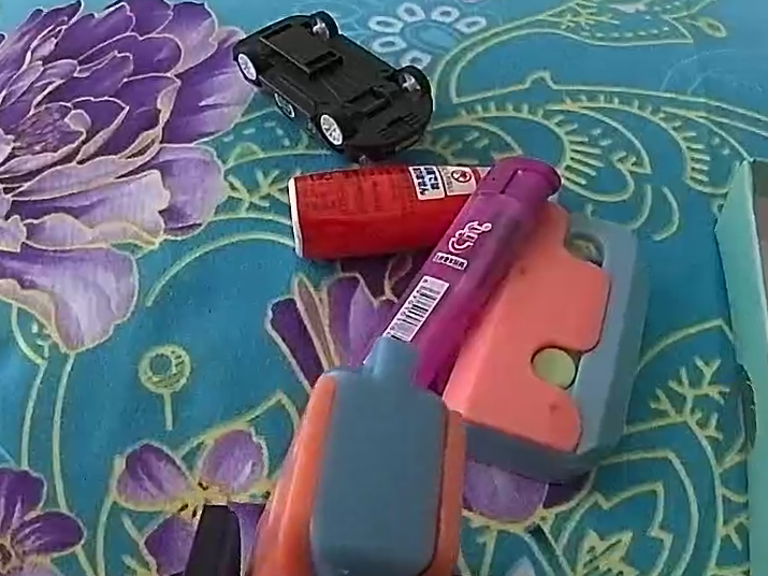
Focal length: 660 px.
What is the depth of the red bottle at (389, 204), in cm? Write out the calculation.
Real span ~ 2.5 cm
Opposite edges: (385, 165), (395, 254)
Span in pixels = sqrt((395 - 385)**2 + (254 - 165)**2) = 90 px
Distance = focal length * real span / span in pixels = 660 * 2.5 / 90 = 18.3 cm
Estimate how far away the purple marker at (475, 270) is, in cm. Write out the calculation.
Real span ~ 1.8 cm
Opposite edges: (436, 247), (499, 284)
Span in pixels = sqrt((499 - 436)**2 + (284 - 247)**2) = 73 px
Distance = focal length * real span / span in pixels = 660 * 1.8 / 73 = 16.3 cm
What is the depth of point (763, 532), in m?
0.113
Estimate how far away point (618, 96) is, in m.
0.200
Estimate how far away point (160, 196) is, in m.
0.202
